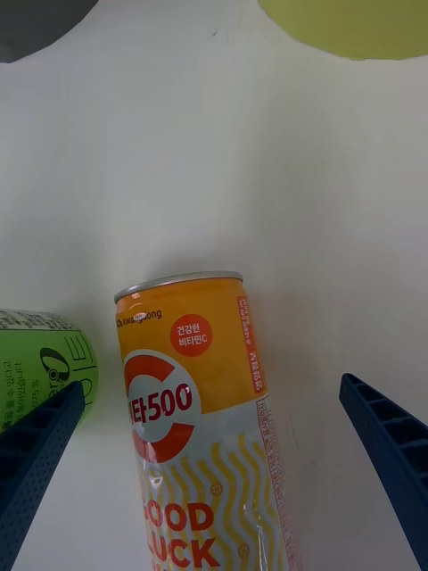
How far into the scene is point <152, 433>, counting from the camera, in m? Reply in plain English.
Seen from the camera, point <152, 433> lies at a depth of 0.114 meters.
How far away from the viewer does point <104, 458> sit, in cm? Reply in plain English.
Measured from the camera, point <104, 458> is 16.8 centimeters away.
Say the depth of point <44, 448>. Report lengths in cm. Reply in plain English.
Point <44, 448> lies at roughly 10.6 centimeters from the camera.
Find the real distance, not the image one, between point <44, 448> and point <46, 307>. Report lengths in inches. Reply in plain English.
Between point <44, 448> and point <46, 307>, the distance is 3.8 inches.
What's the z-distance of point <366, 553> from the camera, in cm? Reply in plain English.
The camera is separated from point <366, 553> by 14.2 centimeters.
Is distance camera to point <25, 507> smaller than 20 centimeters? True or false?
true
